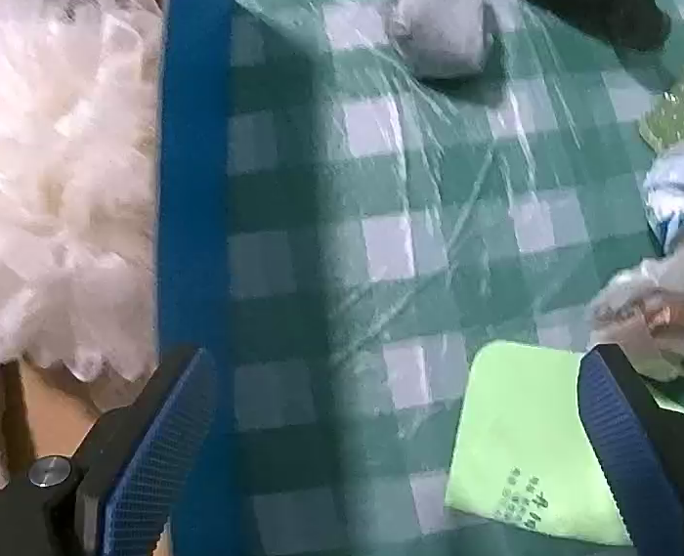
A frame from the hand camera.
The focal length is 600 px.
Relative to the camera, the surface at [103, 546] sits at a depth of 72 mm.
Relative to the camera, the puff at [17, 159] sits at a depth of 168 mm.
Relative to the camera, the surface at [48, 27] sits at a depth of 184 mm.
Relative to the camera, the surface at [681, 477] sits at a depth of 73 mm.
